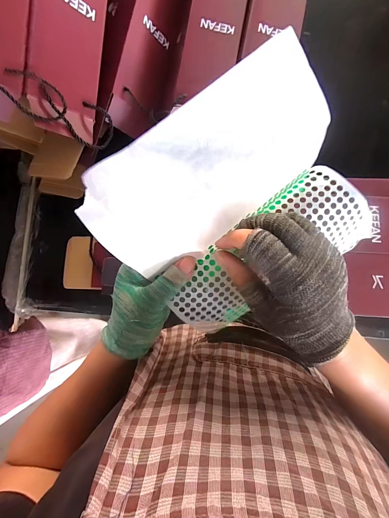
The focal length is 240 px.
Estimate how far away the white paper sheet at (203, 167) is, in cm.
20.6
